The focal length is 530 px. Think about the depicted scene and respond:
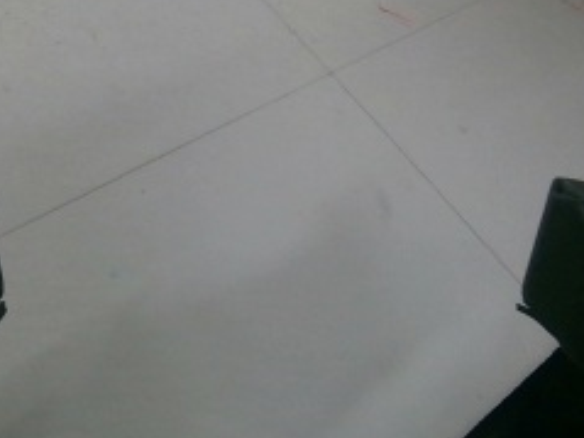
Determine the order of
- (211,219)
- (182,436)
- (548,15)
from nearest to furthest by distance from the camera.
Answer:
(182,436) → (211,219) → (548,15)

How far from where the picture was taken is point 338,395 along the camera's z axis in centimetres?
13.0

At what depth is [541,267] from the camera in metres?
0.086

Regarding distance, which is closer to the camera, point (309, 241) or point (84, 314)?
point (84, 314)

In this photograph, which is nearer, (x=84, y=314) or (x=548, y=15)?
(x=84, y=314)

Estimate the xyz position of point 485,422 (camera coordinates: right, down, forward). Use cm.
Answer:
(4.8, 5.1, 13.7)

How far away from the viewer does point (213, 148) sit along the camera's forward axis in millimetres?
155

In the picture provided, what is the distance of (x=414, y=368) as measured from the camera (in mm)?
139

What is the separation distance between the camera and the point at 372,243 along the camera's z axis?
6.06 inches

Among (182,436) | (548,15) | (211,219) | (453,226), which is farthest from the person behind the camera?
(548,15)

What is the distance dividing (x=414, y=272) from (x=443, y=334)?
1.8cm

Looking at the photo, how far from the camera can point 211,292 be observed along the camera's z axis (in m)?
0.134

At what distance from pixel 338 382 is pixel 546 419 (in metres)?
0.056

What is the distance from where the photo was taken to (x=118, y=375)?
0.118 m

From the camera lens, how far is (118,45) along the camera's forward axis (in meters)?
0.165

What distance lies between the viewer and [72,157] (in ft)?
0.464

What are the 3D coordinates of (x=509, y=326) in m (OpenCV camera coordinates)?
(0.059, 0.030, 0.152)

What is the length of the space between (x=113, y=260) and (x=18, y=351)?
0.031 meters

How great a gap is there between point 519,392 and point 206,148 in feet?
0.353

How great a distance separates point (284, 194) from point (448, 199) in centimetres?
5.2

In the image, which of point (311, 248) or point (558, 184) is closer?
point (558, 184)

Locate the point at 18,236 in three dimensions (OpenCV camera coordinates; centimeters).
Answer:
(-6.9, 0.4, 12.7)

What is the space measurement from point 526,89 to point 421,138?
52mm
